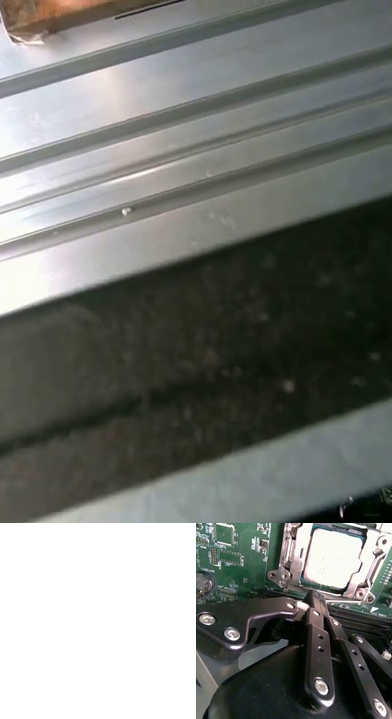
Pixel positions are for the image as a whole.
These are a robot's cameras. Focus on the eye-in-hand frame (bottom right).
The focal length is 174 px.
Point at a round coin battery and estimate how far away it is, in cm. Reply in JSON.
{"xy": [201, 581], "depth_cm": 16.6}
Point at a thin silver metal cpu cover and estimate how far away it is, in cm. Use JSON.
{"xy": [297, 557], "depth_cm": 14.3}
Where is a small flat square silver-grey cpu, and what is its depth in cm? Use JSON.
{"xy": [334, 558], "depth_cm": 14.0}
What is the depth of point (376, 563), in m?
0.143
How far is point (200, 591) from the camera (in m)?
0.172
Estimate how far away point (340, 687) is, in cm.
7.6
